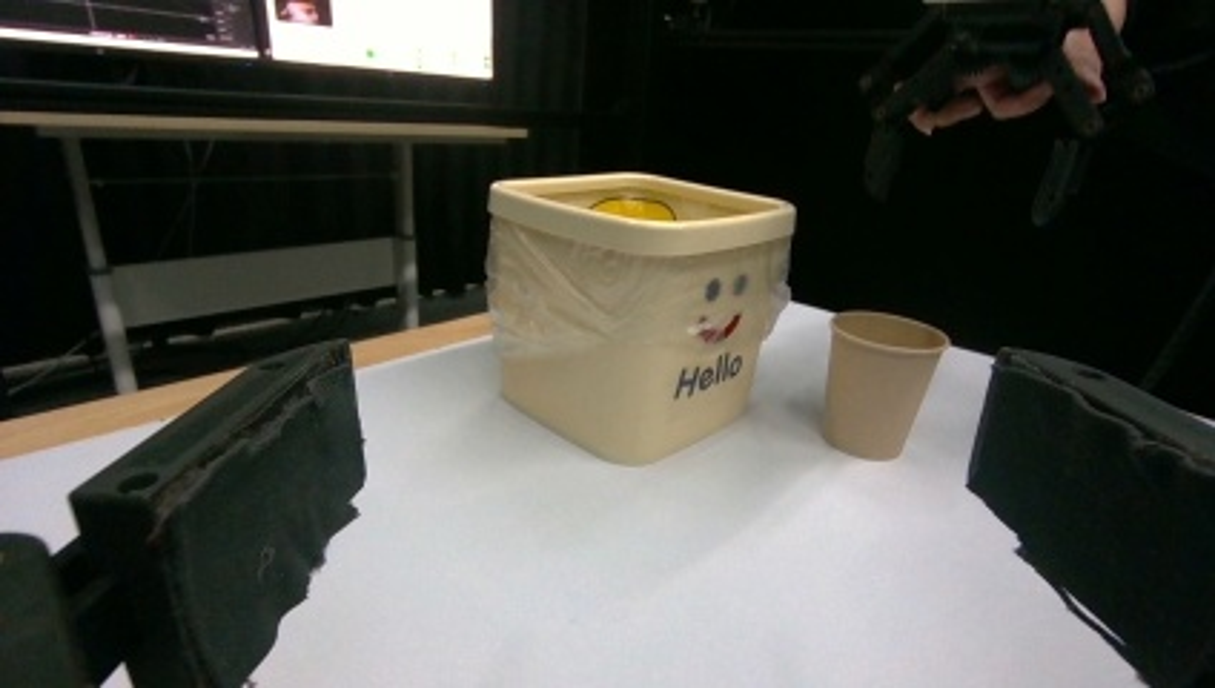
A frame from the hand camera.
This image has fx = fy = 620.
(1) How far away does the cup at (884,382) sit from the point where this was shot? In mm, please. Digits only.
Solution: 377
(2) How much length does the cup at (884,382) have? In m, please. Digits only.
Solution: 0.097
